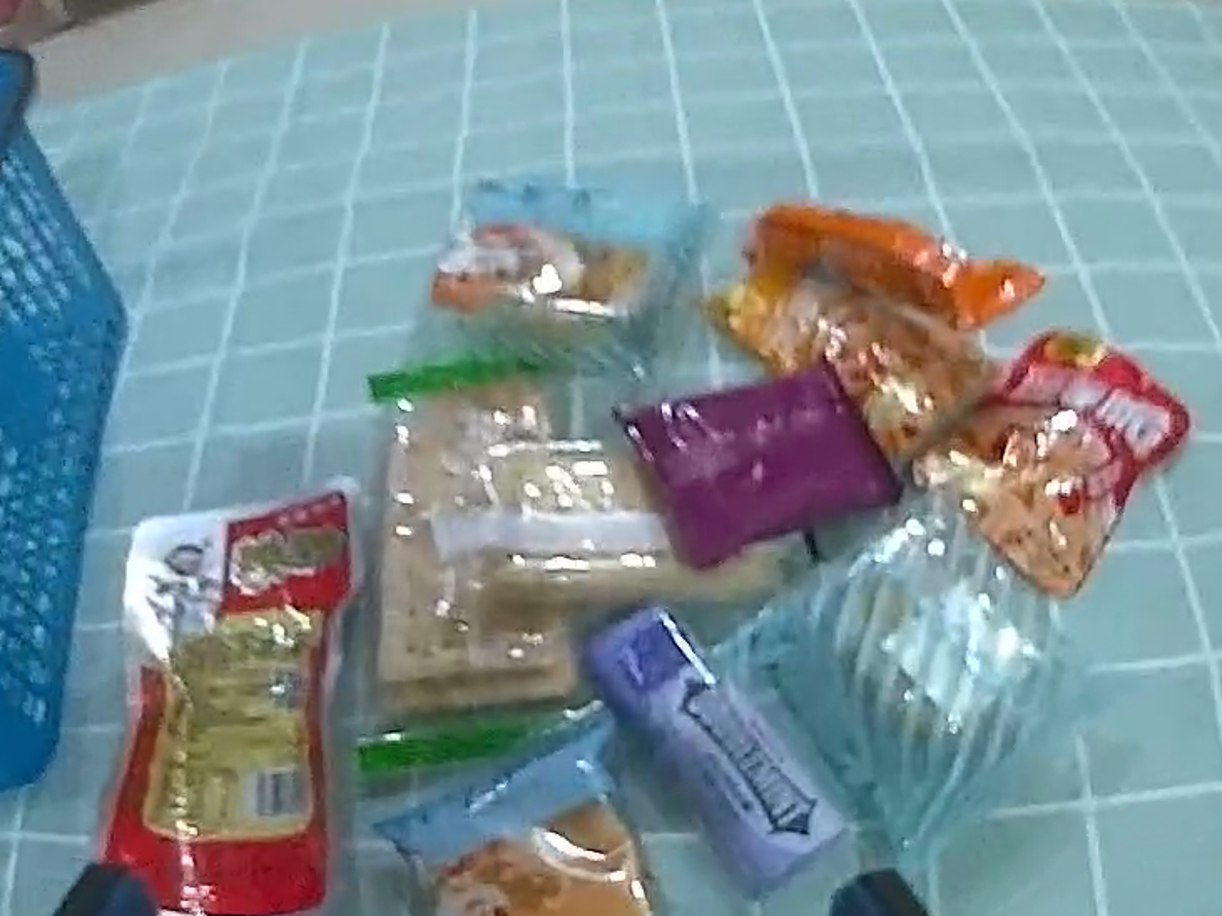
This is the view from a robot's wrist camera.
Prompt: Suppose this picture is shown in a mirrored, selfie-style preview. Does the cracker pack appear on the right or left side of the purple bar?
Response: right

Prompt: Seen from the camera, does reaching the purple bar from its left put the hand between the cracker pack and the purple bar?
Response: yes

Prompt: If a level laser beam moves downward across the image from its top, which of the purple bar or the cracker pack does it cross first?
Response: the cracker pack

